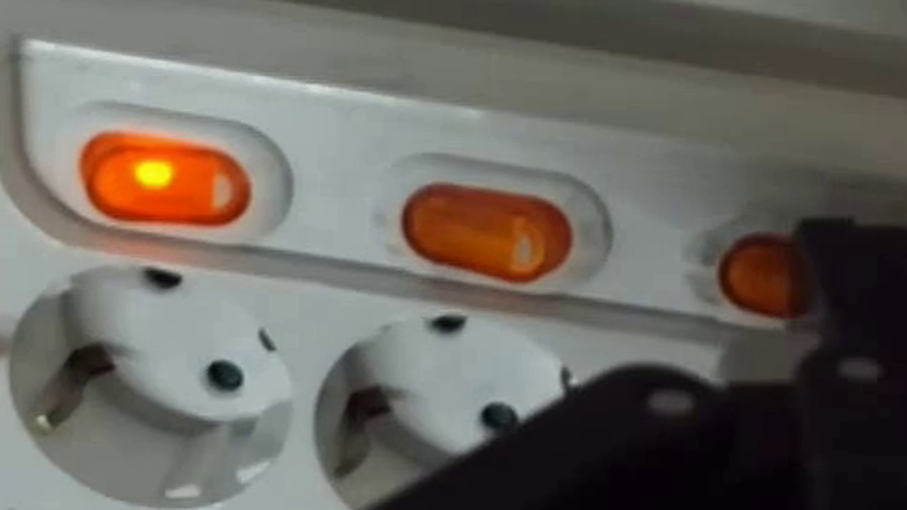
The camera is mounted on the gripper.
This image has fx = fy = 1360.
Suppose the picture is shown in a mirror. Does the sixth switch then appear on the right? yes
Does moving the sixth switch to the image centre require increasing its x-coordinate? yes
